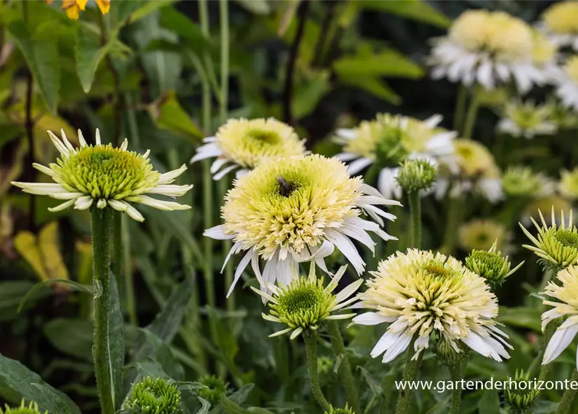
What's your best estimate of how long the fuzzy flower disc at (x=300, y=215) is? Use centimeters. Format: JSON Answer: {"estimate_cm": 8.9}
Compare the depth of the green flower bud at (x=490, y=265) and the serrated leaf at (x=40, y=58); which is closer to the camera? Format: JSON Answer: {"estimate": "green flower bud"}
Which is closer to the camera if you compare the fuzzy flower disc at (x=300, y=215) and the out-of-focus white flower at (x=394, y=146)? Format: JSON Answer: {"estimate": "fuzzy flower disc"}
i need the depth for the flower stem at (x=415, y=218)
Use centimeters. Format: JSON Answer: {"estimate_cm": 51.4}
4.7 centimeters of clearance, enough for the green flower bud at (x=490, y=265)? Format: JSON Answer: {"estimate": true}
